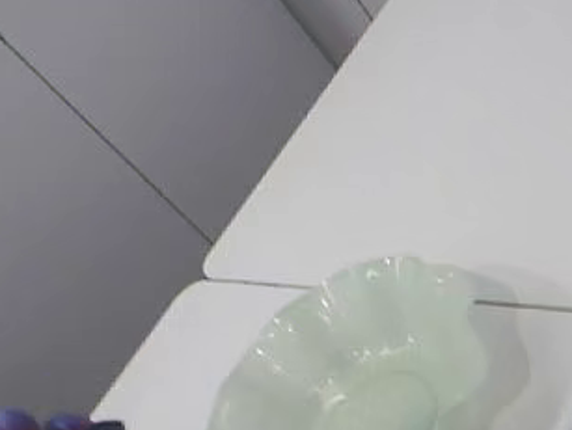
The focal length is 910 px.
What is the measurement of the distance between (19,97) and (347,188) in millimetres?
548

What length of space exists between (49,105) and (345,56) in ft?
1.814

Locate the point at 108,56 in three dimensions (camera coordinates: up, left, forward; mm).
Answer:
(220, 245, 1307)

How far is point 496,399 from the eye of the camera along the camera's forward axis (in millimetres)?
574

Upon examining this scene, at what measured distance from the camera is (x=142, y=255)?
52.82 inches

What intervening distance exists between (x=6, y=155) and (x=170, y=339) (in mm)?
451

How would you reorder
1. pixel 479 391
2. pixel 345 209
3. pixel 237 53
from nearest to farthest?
1. pixel 479 391
2. pixel 345 209
3. pixel 237 53

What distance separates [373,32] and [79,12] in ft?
1.420

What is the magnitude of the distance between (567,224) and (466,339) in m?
0.134

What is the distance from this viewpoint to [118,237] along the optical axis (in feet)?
4.323

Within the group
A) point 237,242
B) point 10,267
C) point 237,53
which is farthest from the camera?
point 237,53

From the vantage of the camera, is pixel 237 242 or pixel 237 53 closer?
pixel 237 242

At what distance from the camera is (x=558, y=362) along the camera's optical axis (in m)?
0.564

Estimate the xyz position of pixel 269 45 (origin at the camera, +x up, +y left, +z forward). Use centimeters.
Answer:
(27.6, 2.6, 151.0)

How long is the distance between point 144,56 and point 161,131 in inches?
4.26

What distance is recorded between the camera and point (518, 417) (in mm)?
554

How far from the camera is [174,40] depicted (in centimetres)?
138.2

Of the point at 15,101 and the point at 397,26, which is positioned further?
the point at 15,101

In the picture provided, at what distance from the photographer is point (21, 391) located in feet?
4.026

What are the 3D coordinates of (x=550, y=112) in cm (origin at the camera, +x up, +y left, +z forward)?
(8.5, -22.0, 75.0)

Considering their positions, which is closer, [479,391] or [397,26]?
[479,391]

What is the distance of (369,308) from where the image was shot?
672mm

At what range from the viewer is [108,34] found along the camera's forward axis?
1.307 meters
